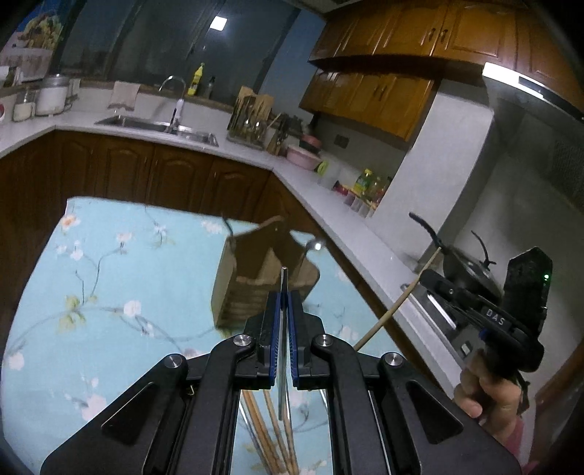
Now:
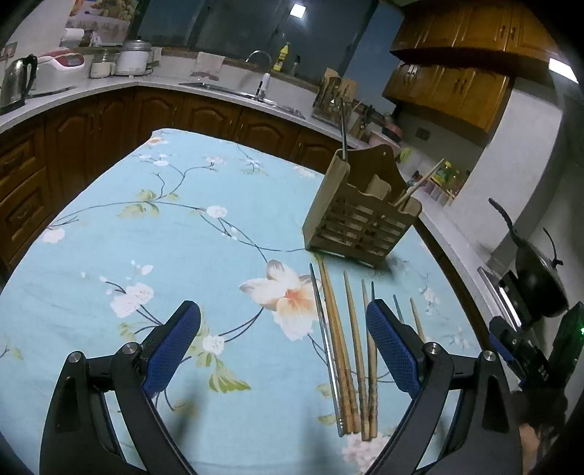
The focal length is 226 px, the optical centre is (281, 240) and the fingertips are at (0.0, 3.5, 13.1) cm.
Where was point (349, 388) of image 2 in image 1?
[269, 444]
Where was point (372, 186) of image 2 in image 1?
[266, 265]
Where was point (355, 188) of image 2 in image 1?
[245, 280]
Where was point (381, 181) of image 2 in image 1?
[275, 259]
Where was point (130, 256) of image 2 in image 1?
[78, 372]
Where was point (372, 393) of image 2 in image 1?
[289, 442]
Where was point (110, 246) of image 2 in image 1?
[61, 365]
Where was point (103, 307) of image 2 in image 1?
[78, 419]
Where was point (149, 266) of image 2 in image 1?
[95, 379]
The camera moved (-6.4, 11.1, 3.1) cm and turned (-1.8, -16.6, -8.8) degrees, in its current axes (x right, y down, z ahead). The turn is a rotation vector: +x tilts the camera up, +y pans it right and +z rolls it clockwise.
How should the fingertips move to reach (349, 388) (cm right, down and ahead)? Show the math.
Match in image 1: (269, 444)
Lens distortion: too large to triangulate
Depth by eye ≈ 18.3 cm
Right of the camera ≈ 6.9 cm
Down from the camera ≈ 15.0 cm
Offset = (right, down, depth) - fingertips = (6.9, 15.0, 18.3) - (0.0, 3.5, 13.1) = (6.9, 11.5, 5.2) cm
Between the fingers? no
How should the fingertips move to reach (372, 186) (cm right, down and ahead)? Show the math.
Match in image 1: (266, 265)
Lens distortion: small
With the camera's turn undone = (266, 265) rotated by (1.8, 16.6, 8.8) degrees = (329, 261)
Shift in y = 261 - 186 = 75 px
Pixels from centre = 261 - 240 = 21 px
Depth = (focal length · move down - pixels from centre · move ahead) / shift = (226 · 11.1 - 21 · 3.1) / 75 = (2508.6 - 65.1) / 75 = 2443.5 / 75 = 32.6 cm
Right of the camera ≈ 14.3 cm
Down from the camera ≈ -8.3 cm
Offset = (right, down, depth) - fingertips = (14.3, -8.3, 32.6) - (0.0, 3.5, 13.1) = (14.3, -11.8, 19.5) cm
Between the fingers? no
